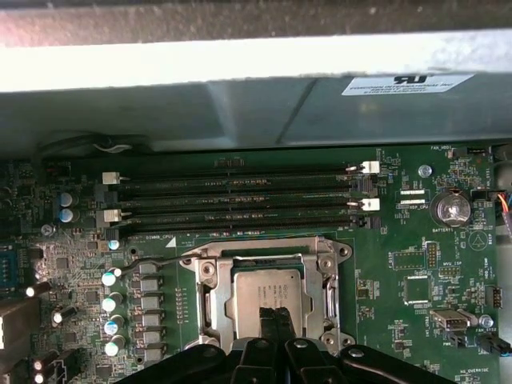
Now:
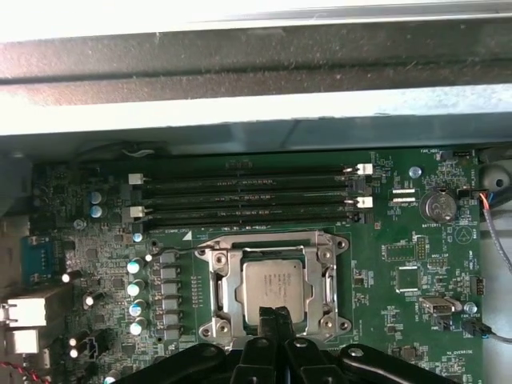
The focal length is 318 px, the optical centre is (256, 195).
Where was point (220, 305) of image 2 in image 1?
[208, 321]
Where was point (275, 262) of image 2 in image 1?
[270, 272]
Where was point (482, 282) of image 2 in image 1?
[499, 293]
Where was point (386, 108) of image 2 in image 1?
[445, 60]
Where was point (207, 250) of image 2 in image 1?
[193, 259]
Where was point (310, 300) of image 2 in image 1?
[310, 314]
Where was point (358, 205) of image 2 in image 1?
[364, 207]
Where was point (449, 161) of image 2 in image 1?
[462, 159]
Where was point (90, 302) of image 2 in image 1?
[59, 319]
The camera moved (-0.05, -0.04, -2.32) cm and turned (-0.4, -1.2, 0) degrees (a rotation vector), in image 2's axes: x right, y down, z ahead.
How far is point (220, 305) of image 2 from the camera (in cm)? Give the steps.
Match in image 1: (208, 321)
Lens distortion: small
Without the rotation = (208, 321) rotated by (0.4, 1.2, 0) degrees = (215, 318)
Parallax in y = 318 − 305 = 13 px
Pixels from centre = 318 − 195 = 123 px
Depth = (focal length × move down − pixels from centre × move ahead) / parallax = (318 × (-0.04) − 123 × (-2.32)) / 13 = (-12.72 − (-285.36)) / 13 = 272.64 / 13 = 21.0 cm
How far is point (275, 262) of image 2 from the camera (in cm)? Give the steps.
Match in image 1: (270, 272)
Lens distortion: small
Without the rotation = (270, 272) rotated by (0.4, 1.2, 0) degrees = (277, 270)
Parallax in y = 270 − 262 = 8 px, too small to triangulate
Depth by eye ≈ 20.4 cm
